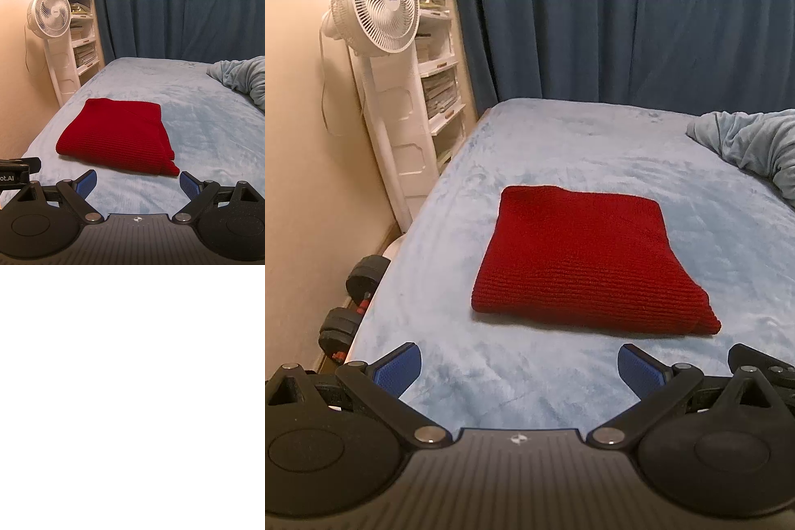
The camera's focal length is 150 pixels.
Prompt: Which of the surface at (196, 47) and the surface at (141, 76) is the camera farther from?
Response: The surface at (196, 47)

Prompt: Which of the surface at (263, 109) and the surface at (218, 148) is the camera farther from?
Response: The surface at (263, 109)

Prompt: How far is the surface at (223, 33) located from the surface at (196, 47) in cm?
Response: Around 32.4 cm

